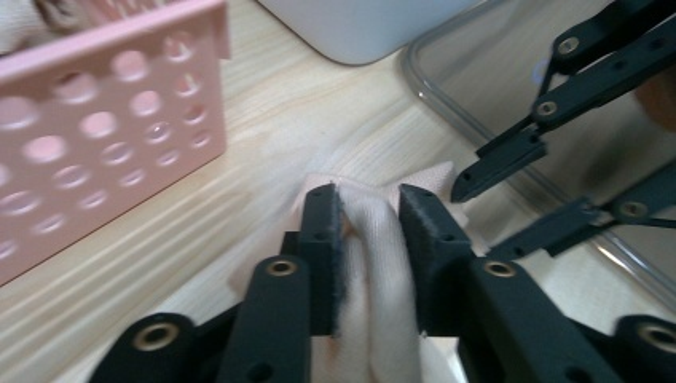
- Which of the spot at [193, 209] and the spot at [47, 161] is at the greater distance from the camera?
- The spot at [193, 209].
- how far away is the pale pink sock located at [375, 264] from the spot at [613, 47]
- 12.2 centimeters.
- Would you say the pale pink sock located at [375, 264] is behind the spot at [555, 91], depth-wise, from the camera's view? Return a boolean.
- False
- Compute the norm of the vector from the spot at [555, 91] to the spot at [102, 173].
- 16.4 centimeters.
- How distant is the spot at [399, 123] from the spot at [113, 126]?
- 14.0 centimeters.
- Compute the depth of the spot at [399, 123] in camera coordinates.
- 19.8 centimeters.
- camera to the spot at [102, 173] distance pls
- 11.8 centimeters.
- What distance is the spot at [613, 47] from the camera at?
- 12.6 centimeters.
